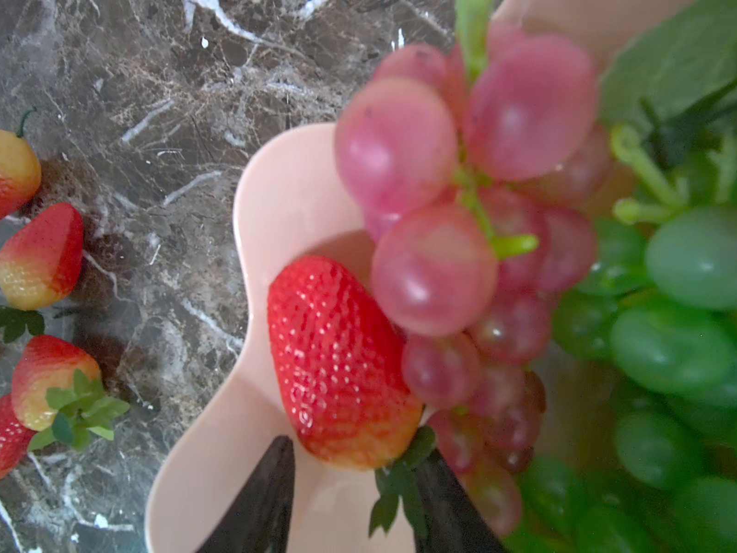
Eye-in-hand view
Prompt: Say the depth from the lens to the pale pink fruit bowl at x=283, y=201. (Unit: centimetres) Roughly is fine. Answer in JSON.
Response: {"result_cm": 9}

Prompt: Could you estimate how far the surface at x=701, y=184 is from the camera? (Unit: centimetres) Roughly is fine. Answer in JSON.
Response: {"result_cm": 7}

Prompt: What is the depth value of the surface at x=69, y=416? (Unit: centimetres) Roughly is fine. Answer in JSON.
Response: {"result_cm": 15}

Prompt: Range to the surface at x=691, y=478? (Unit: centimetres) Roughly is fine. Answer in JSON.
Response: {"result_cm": 8}

